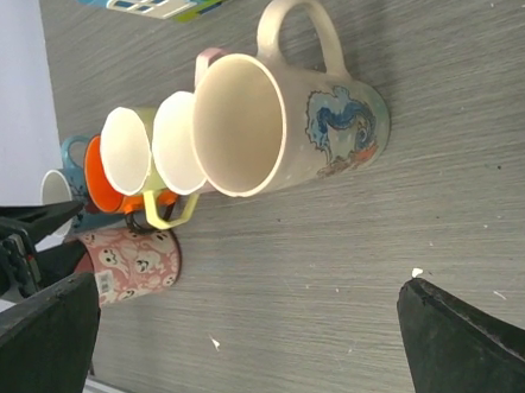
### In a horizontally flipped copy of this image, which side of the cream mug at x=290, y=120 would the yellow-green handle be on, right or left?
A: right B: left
A

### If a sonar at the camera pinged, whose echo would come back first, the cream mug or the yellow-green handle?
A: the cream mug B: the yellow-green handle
A

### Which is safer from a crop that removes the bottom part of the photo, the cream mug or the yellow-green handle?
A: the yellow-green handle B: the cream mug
B

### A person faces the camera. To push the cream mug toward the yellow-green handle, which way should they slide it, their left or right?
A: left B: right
B

